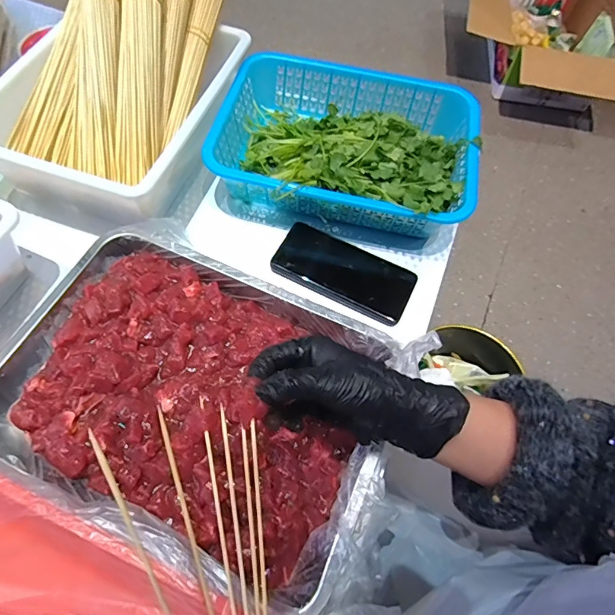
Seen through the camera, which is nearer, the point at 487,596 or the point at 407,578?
the point at 487,596

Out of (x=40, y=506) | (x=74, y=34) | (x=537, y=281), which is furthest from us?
(x=537, y=281)

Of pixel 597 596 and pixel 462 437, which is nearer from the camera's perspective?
pixel 597 596

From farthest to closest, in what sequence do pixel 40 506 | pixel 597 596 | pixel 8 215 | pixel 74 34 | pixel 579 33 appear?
1. pixel 579 33
2. pixel 74 34
3. pixel 8 215
4. pixel 40 506
5. pixel 597 596

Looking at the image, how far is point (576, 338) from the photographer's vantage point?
1209mm

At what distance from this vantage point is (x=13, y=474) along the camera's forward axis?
1.126 feet

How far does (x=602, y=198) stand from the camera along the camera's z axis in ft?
4.796

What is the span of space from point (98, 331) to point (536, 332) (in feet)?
3.632

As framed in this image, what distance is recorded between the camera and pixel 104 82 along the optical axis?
0.483 meters

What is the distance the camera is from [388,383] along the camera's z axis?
32.4 centimetres

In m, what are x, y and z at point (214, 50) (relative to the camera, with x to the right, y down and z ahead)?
(-0.121, -0.333, 0.568)

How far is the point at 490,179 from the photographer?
1.437 meters

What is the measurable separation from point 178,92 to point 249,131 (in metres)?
0.105

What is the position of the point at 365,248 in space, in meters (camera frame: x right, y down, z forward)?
(0.070, -0.074, 0.558)

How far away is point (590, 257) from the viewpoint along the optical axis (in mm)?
1342

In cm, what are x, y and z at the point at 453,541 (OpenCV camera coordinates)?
(14.7, 23.6, 46.4)

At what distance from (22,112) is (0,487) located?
42.4 cm

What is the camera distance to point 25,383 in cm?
40.5

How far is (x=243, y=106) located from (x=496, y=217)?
3.349 ft

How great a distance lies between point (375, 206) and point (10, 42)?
664 millimetres

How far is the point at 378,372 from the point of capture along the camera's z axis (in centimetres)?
32.6

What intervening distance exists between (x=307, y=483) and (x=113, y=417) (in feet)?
0.595
